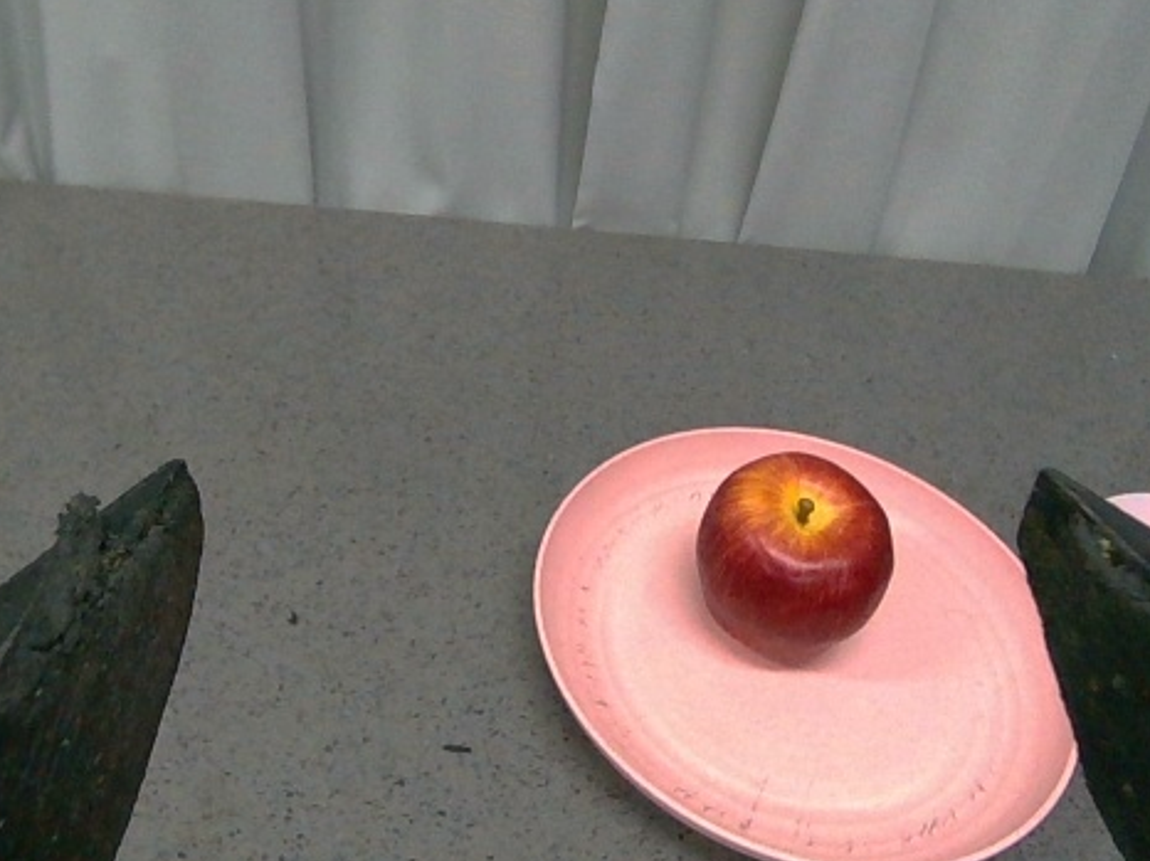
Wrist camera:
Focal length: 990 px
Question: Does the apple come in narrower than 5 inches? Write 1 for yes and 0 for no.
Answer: 1

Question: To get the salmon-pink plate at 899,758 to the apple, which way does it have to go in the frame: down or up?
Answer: up

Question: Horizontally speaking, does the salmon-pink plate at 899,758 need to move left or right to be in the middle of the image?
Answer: left

